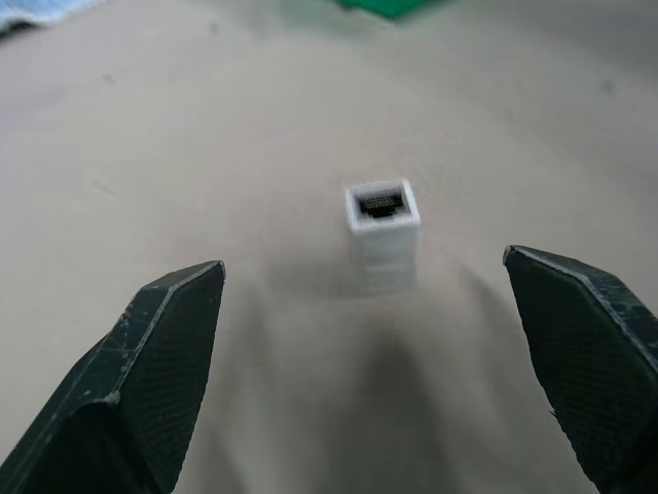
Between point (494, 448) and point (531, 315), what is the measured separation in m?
0.032

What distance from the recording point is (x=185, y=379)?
0.248 feet

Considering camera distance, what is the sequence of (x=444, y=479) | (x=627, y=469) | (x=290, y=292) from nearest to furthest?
1. (x=627, y=469)
2. (x=444, y=479)
3. (x=290, y=292)

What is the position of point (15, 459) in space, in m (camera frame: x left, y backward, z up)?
(0.039, -0.050, -0.027)

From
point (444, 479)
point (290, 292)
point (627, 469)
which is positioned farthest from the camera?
point (290, 292)

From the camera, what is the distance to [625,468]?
0.061 metres

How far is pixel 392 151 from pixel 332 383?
3.92 inches

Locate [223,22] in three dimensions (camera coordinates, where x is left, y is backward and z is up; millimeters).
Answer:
(76, -291, 164)

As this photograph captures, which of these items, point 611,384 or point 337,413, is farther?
point 337,413

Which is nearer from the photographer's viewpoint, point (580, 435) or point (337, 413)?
point (580, 435)

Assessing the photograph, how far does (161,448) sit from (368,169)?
12.5 cm

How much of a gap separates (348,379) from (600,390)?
0.060 metres

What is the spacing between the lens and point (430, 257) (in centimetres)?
13.1

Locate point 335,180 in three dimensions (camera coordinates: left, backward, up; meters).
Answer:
(-0.003, -0.162, 0.027)

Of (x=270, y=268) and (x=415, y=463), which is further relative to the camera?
(x=270, y=268)

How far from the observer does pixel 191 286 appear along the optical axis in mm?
80

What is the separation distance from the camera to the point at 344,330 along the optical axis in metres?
0.119

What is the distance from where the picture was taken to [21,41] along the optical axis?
1.115 feet

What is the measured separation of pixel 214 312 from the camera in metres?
0.095

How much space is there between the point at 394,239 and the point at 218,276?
0.048 m

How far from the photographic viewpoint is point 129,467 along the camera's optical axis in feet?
0.197

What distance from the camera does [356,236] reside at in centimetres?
11.1
